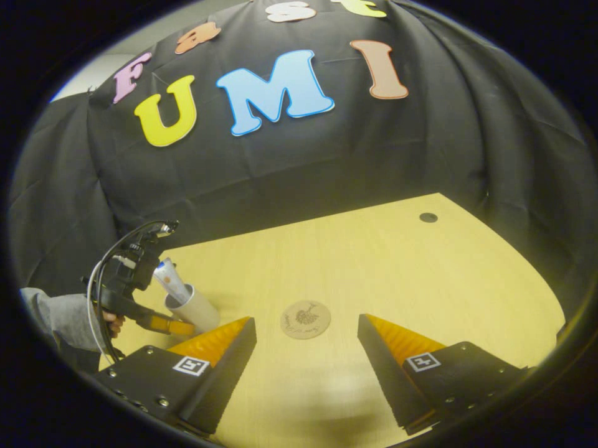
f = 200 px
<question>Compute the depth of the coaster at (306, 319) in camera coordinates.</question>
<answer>31.7 cm.</answer>
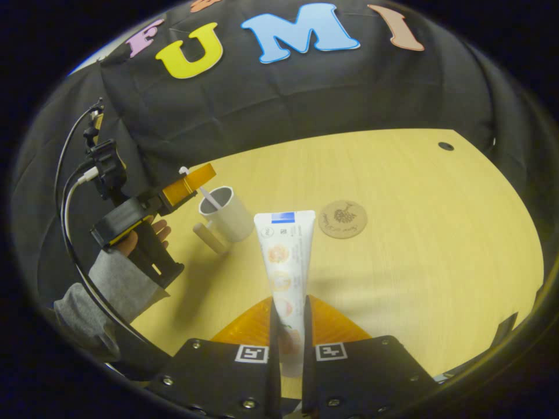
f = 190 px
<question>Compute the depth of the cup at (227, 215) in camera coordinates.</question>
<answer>32.0 cm.</answer>
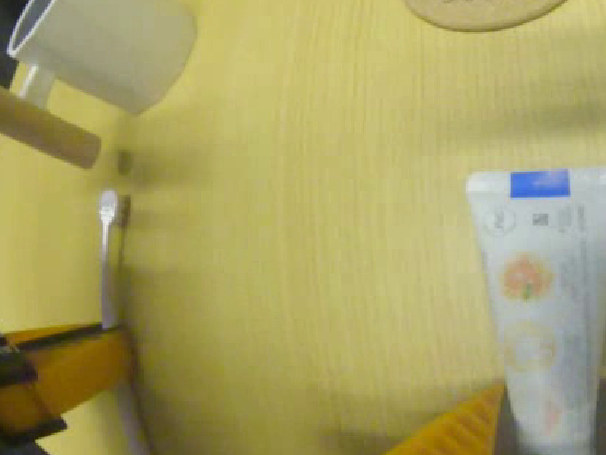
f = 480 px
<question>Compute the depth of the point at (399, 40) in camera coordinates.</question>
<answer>18.9 cm.</answer>
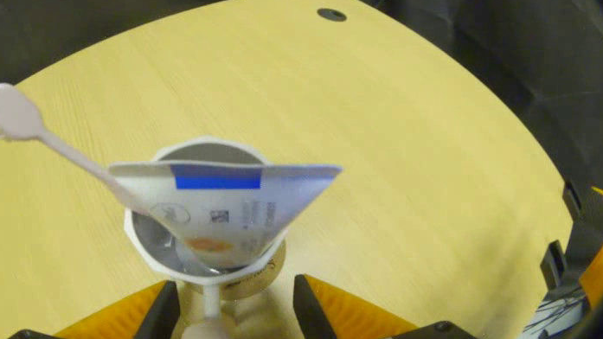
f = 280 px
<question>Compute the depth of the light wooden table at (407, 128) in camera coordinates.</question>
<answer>34.1 cm.</answer>
